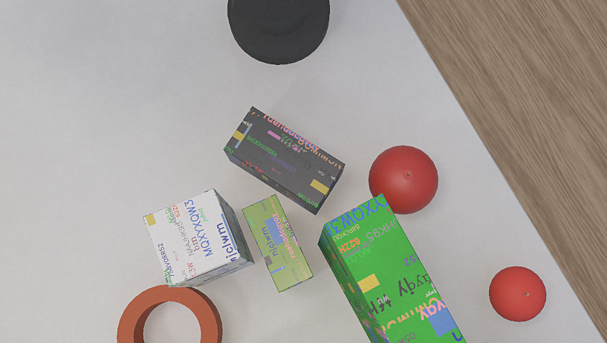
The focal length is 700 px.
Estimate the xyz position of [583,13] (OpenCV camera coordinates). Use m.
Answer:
(0.663, -0.374, 1.656)

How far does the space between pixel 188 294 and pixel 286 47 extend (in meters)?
0.318

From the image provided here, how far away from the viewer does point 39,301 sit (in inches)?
33.10

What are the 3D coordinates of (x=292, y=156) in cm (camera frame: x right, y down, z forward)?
(-1.3, -1.7, 79.0)

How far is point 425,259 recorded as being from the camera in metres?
0.849

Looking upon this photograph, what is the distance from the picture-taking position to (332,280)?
0.845 metres

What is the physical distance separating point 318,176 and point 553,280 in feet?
1.044

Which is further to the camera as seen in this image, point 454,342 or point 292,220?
point 292,220

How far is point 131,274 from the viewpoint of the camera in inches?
33.30

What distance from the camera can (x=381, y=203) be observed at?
1.885 feet

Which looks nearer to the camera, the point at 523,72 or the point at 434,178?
the point at 434,178

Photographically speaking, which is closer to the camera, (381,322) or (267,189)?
(381,322)

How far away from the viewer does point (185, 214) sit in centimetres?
66.3

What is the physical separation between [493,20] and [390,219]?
121.3cm

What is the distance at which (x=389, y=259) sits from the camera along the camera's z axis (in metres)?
0.567

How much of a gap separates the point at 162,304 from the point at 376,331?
1.024 feet

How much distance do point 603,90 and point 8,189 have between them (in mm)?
1326

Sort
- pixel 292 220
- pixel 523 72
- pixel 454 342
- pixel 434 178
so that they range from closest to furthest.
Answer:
1. pixel 454 342
2. pixel 434 178
3. pixel 292 220
4. pixel 523 72

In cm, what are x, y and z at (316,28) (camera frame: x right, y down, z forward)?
(1.5, -17.7, 86.0)

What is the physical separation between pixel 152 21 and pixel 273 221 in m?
0.364

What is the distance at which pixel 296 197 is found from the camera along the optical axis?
79.8 centimetres

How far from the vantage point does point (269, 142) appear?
79.3cm

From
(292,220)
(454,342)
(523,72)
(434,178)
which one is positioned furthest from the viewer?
(523,72)
